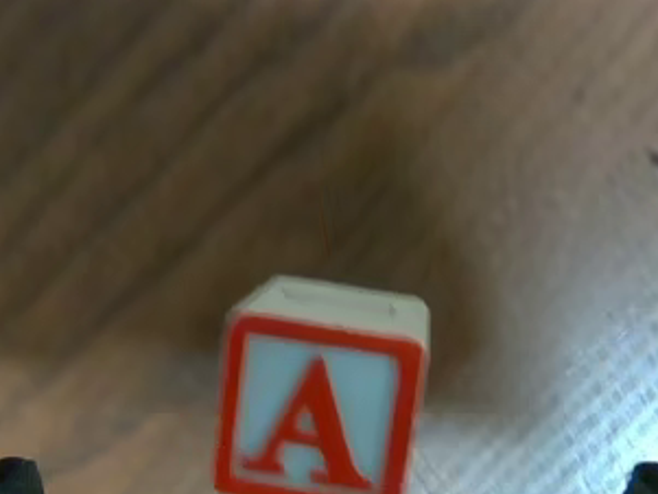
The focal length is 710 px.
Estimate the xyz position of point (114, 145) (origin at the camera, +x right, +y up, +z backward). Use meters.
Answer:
(-0.041, 0.019, -0.136)

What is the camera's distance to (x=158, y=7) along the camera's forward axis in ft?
0.432

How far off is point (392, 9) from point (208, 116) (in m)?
0.039

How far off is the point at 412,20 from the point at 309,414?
70 mm

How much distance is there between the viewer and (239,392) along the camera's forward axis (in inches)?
4.19

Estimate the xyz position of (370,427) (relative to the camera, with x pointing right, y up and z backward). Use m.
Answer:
(0.006, -0.026, -0.104)

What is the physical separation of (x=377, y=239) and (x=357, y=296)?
0.039 ft

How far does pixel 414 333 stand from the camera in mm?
107

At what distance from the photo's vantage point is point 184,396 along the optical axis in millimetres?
140

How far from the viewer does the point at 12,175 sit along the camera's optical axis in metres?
0.139

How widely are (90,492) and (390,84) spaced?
10.1cm

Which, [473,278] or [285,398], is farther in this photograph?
[473,278]

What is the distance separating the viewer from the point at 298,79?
0.130 meters

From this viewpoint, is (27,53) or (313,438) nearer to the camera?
(313,438)

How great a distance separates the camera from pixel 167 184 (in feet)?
0.445

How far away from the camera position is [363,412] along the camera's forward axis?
0.342ft

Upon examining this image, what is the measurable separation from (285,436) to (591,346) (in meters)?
0.059

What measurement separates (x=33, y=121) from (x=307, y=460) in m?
0.084

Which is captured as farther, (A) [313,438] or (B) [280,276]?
(B) [280,276]

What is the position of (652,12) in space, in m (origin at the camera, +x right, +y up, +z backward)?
(0.055, 0.040, -0.121)

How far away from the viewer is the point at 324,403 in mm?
105
